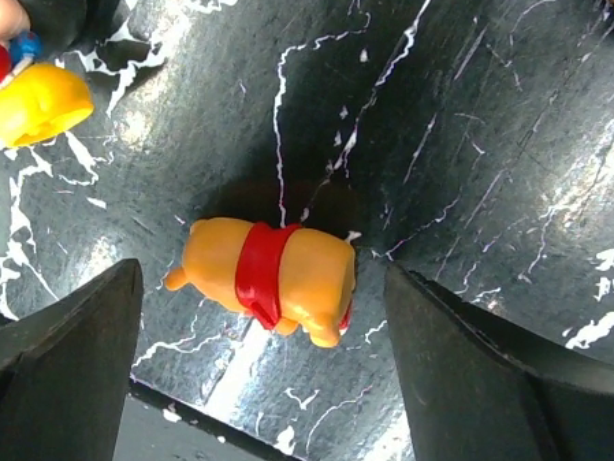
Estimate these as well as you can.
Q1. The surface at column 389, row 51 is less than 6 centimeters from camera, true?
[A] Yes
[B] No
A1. B

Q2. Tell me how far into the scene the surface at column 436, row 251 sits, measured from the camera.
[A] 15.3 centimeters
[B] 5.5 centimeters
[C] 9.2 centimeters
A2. A

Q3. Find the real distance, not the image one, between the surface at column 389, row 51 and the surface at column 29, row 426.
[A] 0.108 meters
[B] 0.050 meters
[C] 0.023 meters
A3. A

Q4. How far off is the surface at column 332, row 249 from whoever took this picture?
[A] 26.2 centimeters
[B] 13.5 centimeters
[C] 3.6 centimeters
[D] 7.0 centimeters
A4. B

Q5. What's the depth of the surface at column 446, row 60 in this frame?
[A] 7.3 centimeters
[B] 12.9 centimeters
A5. B

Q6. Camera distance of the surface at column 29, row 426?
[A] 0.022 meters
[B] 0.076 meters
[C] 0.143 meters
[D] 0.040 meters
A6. B

